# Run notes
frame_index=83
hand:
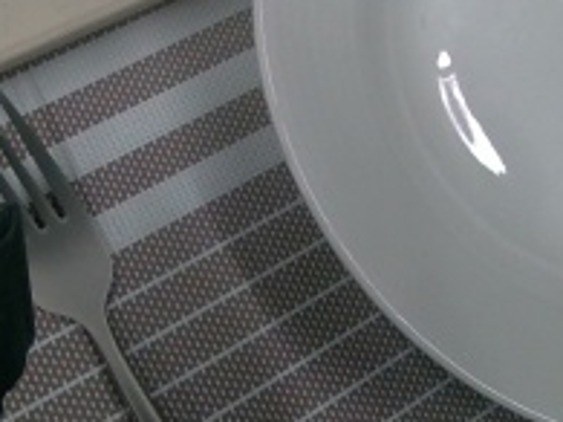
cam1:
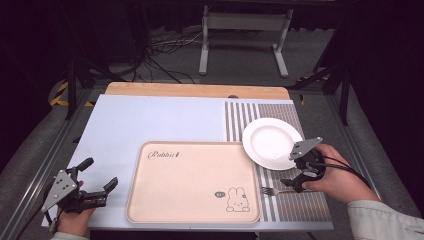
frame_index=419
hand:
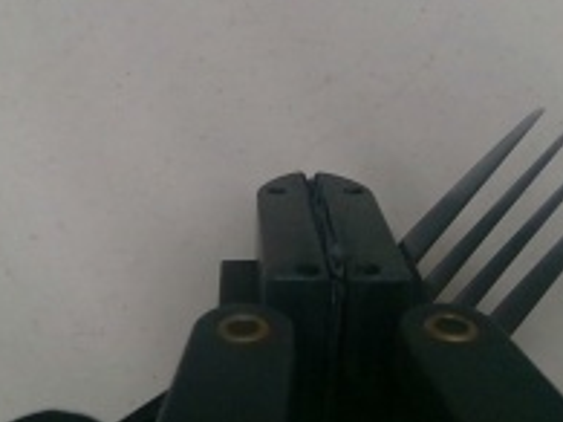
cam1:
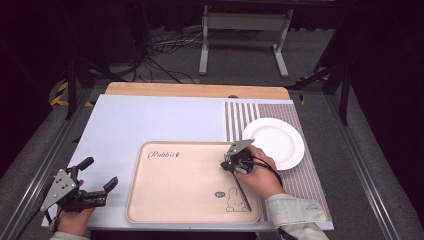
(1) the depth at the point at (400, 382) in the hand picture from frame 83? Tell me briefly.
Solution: Somewhere near 6.9 inches.
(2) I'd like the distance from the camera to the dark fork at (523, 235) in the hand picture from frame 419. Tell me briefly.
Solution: Depth: 4.6 inches.
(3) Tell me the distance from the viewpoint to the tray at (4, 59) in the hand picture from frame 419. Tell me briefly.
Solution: 5.0 inches from the camera.
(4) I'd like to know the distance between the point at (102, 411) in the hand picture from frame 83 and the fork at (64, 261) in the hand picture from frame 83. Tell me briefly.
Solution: My estimate is 1.6 inches.
